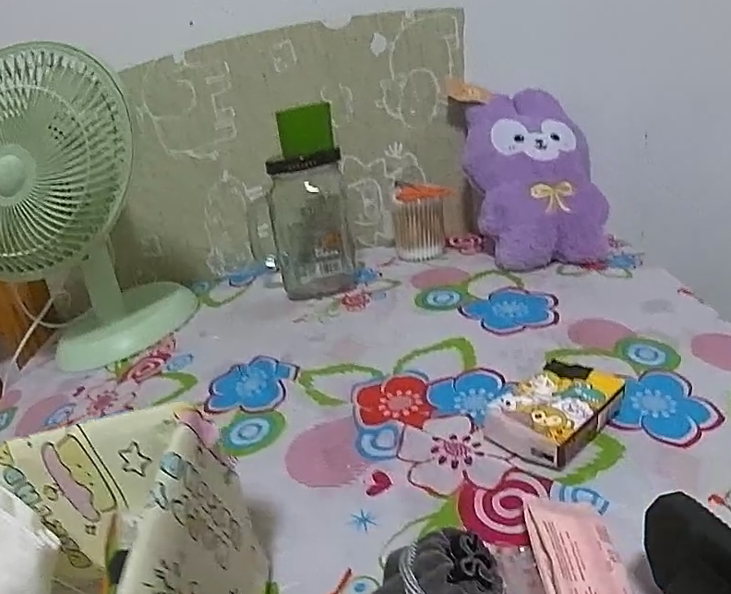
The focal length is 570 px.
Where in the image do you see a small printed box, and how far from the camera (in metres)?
(560, 409), 0.288 metres

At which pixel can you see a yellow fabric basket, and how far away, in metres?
(191, 525), 0.175 metres

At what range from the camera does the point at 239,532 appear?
0.218 metres

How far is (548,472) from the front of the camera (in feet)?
0.914

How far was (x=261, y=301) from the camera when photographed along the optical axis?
0.591 metres

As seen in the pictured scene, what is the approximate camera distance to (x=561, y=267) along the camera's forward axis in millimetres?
552

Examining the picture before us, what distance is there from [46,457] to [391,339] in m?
0.289

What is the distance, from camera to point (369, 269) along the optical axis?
0.621 metres

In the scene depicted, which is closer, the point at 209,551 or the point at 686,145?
the point at 209,551

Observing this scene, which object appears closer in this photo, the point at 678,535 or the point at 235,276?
the point at 678,535

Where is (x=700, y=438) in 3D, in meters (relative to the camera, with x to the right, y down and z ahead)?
(0.191, 0.074, 0.277)

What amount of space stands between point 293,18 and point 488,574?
0.613 metres

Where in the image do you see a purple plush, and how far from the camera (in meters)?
(537, 178), 0.546 meters

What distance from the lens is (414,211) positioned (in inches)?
23.50

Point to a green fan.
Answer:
(25, 174)

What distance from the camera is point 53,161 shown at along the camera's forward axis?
423 millimetres

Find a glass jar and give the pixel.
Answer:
[311,229]

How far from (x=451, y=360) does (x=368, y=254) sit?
289 mm

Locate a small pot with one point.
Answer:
(419, 224)

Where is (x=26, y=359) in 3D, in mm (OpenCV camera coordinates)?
(-463, 49, 672)

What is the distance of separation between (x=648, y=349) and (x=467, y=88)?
15.05 inches

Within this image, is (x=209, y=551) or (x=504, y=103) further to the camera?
(x=504, y=103)

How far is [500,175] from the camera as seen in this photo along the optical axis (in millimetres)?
562
